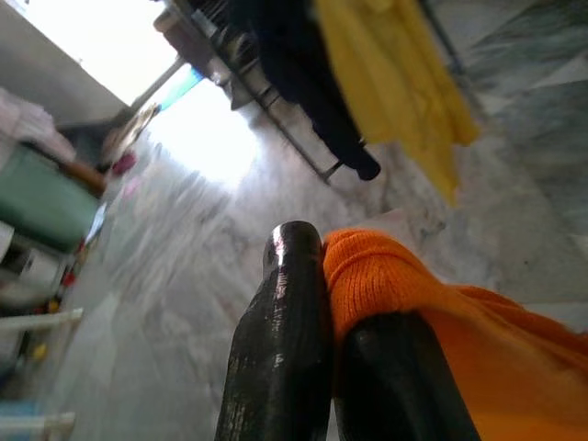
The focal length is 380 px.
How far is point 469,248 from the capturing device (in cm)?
87.7

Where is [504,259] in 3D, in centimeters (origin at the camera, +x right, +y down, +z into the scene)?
(47.0, 9.3, 83.1)

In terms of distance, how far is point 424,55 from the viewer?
638 millimetres

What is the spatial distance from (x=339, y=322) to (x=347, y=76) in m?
0.522

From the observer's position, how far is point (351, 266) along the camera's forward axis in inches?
2.66

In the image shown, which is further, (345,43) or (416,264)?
(345,43)

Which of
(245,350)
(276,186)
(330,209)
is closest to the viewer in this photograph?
(245,350)

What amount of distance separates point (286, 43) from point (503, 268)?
0.677m

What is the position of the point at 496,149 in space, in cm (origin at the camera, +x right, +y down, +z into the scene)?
(52.5, -18.2, 96.8)

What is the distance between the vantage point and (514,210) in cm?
86.9

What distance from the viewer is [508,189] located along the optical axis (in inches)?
35.39

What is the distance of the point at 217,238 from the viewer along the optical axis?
1422 millimetres

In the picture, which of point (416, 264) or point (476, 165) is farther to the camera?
point (476, 165)

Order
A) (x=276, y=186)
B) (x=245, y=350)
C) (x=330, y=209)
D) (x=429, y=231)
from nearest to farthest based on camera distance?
(x=245, y=350)
(x=429, y=231)
(x=330, y=209)
(x=276, y=186)

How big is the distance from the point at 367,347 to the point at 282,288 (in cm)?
1.7

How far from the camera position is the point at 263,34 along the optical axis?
47.8 cm

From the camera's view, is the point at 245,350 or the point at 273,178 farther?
the point at 273,178

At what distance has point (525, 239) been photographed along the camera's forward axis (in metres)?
0.831

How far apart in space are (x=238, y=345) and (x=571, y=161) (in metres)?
1.046

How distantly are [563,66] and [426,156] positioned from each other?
64.7cm

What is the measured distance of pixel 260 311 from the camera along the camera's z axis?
61 mm

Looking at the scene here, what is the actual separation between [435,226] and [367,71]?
55.3 centimetres

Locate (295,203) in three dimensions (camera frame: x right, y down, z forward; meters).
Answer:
(-0.006, -0.052, 1.282)
